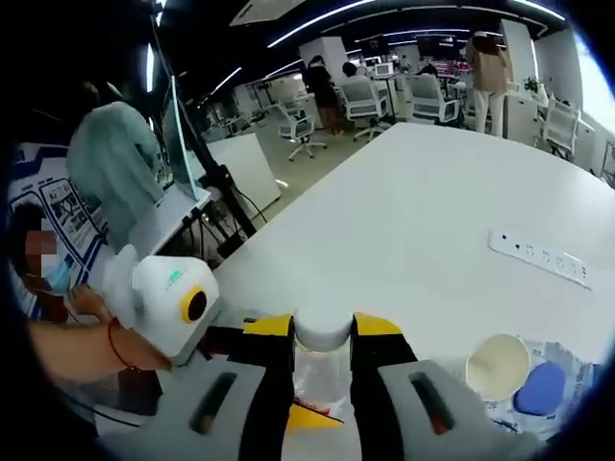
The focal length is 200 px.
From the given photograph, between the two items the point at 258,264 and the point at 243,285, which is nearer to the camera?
the point at 243,285

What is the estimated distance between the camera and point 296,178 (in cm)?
237.8

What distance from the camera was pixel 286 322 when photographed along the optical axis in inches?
3.66

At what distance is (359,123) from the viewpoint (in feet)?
10.100

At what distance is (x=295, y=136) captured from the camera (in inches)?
101.44

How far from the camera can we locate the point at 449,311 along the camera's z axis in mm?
208

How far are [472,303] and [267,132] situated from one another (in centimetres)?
510.4

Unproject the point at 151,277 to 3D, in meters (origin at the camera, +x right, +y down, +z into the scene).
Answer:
(-0.100, 0.032, 0.088)

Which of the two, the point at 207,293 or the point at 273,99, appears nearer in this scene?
the point at 207,293

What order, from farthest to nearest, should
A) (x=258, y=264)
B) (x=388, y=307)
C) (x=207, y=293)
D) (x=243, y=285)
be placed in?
(x=258, y=264) → (x=243, y=285) → (x=388, y=307) → (x=207, y=293)

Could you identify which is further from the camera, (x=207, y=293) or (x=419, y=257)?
(x=419, y=257)

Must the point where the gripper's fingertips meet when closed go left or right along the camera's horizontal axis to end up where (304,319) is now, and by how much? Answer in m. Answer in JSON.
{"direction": "left", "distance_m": 0.019}

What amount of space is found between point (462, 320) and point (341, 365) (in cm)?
16.6

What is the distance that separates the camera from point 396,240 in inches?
12.93

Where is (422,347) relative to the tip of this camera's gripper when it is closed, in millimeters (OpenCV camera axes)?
(115, 94, 61)

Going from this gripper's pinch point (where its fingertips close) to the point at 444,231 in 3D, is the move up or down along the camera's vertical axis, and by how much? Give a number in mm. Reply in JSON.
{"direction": "up", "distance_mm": 42}

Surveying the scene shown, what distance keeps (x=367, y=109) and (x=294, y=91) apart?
9.992ft

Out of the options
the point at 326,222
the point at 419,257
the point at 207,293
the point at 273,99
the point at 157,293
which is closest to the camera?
the point at 157,293

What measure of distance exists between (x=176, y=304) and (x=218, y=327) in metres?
0.068

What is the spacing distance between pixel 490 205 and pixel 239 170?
1801 millimetres

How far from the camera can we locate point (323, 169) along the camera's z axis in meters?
2.338

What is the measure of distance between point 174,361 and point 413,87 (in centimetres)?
273.8

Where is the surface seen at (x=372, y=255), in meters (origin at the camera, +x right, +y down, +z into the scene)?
(0.089, 0.052, 0.321)

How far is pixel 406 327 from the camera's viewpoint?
216mm

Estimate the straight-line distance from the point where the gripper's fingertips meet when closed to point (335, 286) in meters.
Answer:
0.176

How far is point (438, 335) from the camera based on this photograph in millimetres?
191

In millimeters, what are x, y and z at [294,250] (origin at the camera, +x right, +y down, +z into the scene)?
(-45, 50, 385)
